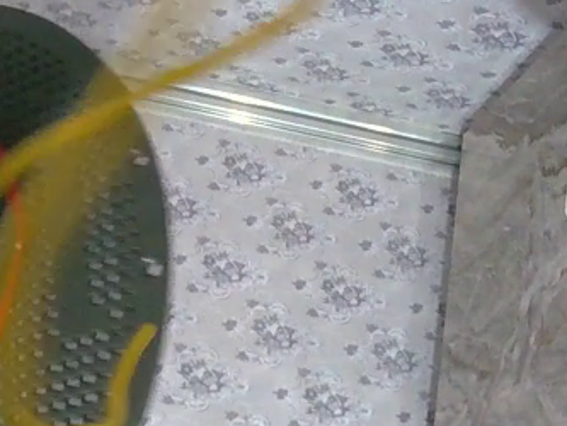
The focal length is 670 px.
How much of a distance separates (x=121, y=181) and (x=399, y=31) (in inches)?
19.37

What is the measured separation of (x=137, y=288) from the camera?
14.8 cm

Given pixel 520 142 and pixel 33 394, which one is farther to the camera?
pixel 520 142

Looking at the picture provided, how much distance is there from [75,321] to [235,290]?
55.8 cm

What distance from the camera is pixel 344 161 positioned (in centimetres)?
76.6

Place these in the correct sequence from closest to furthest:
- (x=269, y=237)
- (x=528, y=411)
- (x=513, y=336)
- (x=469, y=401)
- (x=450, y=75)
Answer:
(x=528, y=411) → (x=513, y=336) → (x=469, y=401) → (x=450, y=75) → (x=269, y=237)

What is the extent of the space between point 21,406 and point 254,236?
588mm

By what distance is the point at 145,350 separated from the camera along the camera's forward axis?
0.143m

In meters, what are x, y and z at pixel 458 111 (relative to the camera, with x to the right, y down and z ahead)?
(0.184, -0.106, 0.713)

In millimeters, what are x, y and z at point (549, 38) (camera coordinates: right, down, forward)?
(222, -146, 570)

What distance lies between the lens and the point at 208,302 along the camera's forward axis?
0.691 metres

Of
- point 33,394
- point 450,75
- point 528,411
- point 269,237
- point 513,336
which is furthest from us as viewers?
point 269,237

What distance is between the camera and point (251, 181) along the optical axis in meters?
0.741

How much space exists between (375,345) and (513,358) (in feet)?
0.725

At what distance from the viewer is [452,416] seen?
589 mm

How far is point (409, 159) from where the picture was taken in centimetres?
77.1

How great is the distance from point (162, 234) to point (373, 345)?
580 mm

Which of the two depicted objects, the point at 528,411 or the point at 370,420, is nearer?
the point at 528,411

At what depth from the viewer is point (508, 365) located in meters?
0.505

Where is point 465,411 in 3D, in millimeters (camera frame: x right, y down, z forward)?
(155, 169, 563)

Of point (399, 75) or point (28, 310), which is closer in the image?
point (28, 310)

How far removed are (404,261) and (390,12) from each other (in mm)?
278

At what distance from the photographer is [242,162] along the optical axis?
29.39 inches
